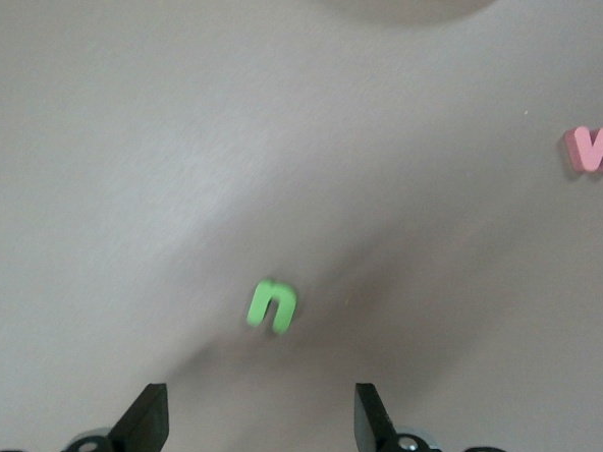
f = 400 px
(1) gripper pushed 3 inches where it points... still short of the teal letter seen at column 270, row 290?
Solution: No.
